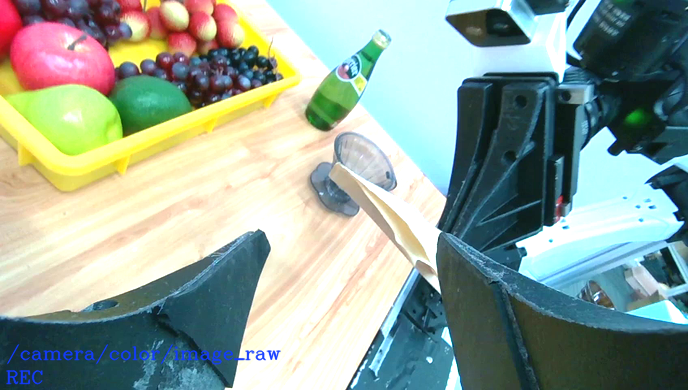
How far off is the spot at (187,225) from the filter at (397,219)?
Somewhere around 26.2 cm.
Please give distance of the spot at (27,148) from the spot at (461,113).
Around 32.8 cm, point to point.
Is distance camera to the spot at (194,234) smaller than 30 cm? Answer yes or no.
No.
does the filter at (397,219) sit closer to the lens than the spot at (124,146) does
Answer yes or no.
Yes.
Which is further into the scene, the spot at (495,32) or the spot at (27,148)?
Farther: the spot at (27,148)
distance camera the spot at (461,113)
Roughly 23.1 cm.
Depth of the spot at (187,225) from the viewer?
I'd estimate 37.2 cm.
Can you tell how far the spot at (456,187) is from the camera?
The depth is 22.8 cm.
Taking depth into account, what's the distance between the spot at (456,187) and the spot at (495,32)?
Roughly 9.6 cm in a straight line.
